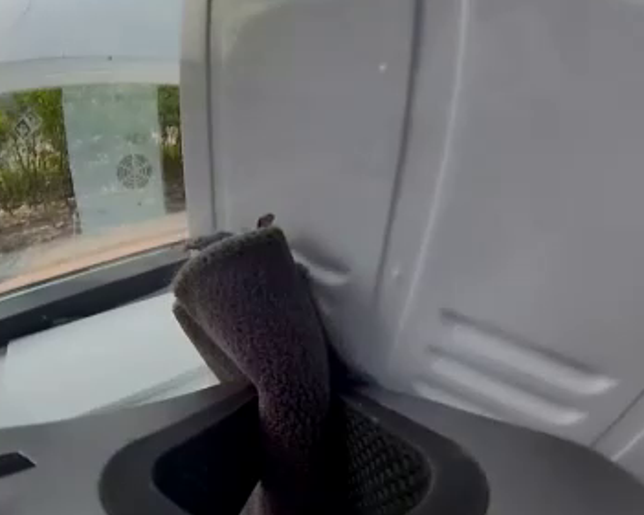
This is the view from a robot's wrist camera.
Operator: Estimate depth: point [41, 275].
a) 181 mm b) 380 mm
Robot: b
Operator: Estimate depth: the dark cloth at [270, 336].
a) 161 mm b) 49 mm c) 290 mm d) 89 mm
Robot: d
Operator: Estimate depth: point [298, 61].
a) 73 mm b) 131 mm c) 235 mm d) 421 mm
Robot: a
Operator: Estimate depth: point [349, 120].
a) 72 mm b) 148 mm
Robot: a
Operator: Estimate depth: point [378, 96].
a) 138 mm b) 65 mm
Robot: b
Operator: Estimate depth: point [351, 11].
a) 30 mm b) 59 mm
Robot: b
